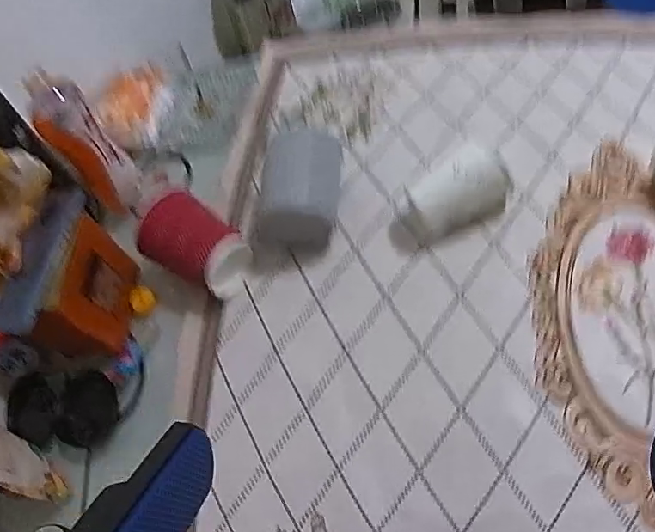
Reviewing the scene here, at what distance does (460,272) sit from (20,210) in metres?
0.48

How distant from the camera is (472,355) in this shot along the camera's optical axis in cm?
44.1

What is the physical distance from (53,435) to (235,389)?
239 mm

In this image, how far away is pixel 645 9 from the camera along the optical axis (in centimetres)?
130.3

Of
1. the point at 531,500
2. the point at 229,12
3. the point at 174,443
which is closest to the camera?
the point at 174,443

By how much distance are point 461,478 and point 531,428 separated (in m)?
0.07

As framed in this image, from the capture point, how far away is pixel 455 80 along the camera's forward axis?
0.62 meters

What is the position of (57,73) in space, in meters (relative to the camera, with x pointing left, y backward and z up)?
(0.407, -0.666, 0.273)

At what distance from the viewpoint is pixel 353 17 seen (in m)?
1.24

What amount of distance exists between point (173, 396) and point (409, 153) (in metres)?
0.36

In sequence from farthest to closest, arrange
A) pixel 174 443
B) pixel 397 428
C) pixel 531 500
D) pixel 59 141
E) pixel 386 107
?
pixel 386 107
pixel 59 141
pixel 397 428
pixel 531 500
pixel 174 443

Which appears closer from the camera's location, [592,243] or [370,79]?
[592,243]

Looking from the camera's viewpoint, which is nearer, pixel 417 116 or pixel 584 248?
pixel 584 248

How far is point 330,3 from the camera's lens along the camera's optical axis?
1205 millimetres

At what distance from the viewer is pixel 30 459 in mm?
471

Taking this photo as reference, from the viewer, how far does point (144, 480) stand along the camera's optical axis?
10.0 cm

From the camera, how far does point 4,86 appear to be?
1.874 ft

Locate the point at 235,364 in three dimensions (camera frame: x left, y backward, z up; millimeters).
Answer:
(92, -504, -95)

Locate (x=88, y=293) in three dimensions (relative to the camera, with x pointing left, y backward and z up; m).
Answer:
(0.249, -0.506, -0.027)

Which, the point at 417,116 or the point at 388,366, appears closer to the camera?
the point at 388,366

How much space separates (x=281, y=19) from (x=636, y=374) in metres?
1.05

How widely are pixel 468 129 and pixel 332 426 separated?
1.168 feet

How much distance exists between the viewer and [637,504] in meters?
0.34
